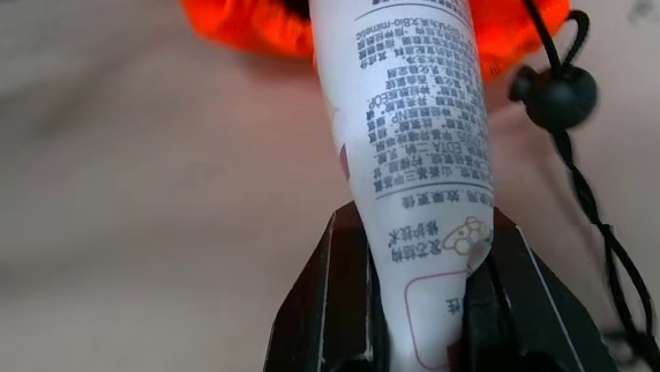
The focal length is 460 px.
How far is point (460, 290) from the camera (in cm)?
6.2
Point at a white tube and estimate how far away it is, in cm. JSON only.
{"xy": [396, 51], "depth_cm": 7.3}
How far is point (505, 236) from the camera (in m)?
0.072
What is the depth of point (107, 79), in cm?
16.7
